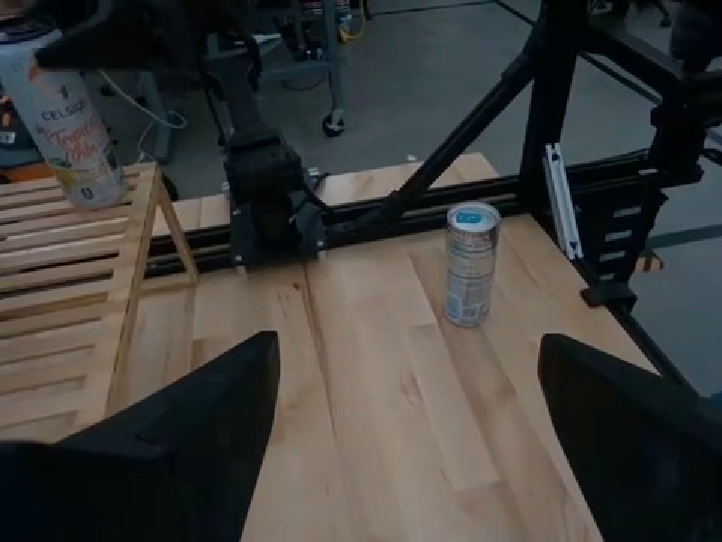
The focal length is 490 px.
In this picture, how far from the camera is the spot at (624, 149)? (Unit: metres) No need to be exact. Tell me briefly.
=> 2.5 m from the camera.
distance camera the spot at (458, 107)
(Unit: metres) No need to be exact. Tell me briefly.
=> Roughly 3.0 m from the viewpoint.
At what distance from the camera does the spot at (459, 104) appear? (Unit: metres) No need to be exact. Tell me briefly.
=> 3.0 m or so.
ok so the spot at (306, 485) and the spot at (623, 121), which one is further away from the camera in this shot
Answer in a sentence.
=> The spot at (623, 121) is the more distant one.
Depth comparison between the spot at (649, 408) and the spot at (152, 327): which is farther? Answer in a sentence.
=> The spot at (152, 327) is the farther one.
Not the pixel distance, the real one: how far is the spot at (459, 104) from the spot at (306, 485)? (Unit: metres) No need to be exact. Tell me briefly.
=> roughly 3.0 m
The spot at (649, 408) from the spot at (624, 149), distance? (Unit: metres) No need to be exact. Tell me briefly.
=> Somewhere around 2.8 m.
